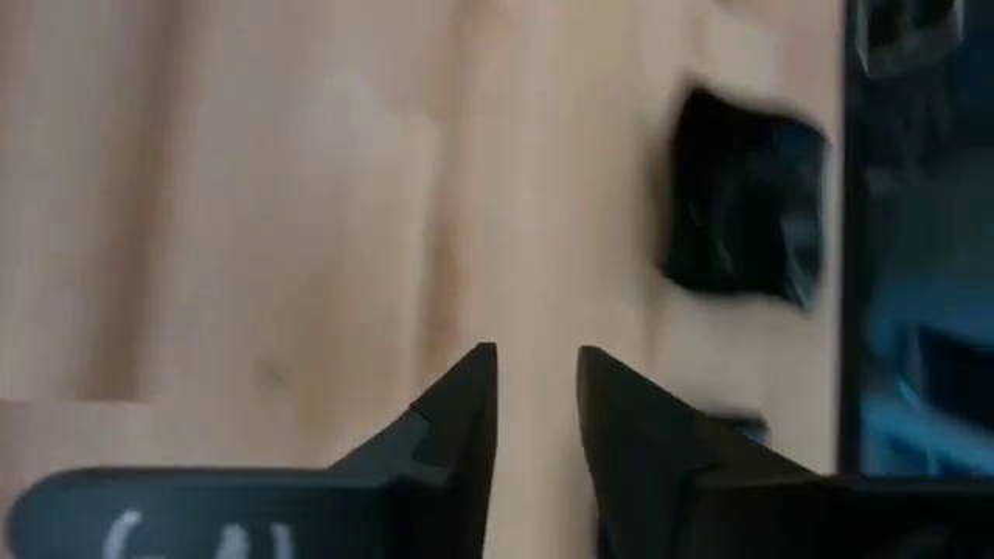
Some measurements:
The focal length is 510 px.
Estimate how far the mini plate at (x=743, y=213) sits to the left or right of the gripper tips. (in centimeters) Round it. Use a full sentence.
The side offset from the fingertips to the mini plate at (x=743, y=213) works out to 9 centimeters to the right.

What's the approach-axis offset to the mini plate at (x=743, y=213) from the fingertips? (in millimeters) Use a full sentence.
Measured along the approach axis, the fingertips are short of the mini plate at (x=743, y=213) by 104 millimeters.

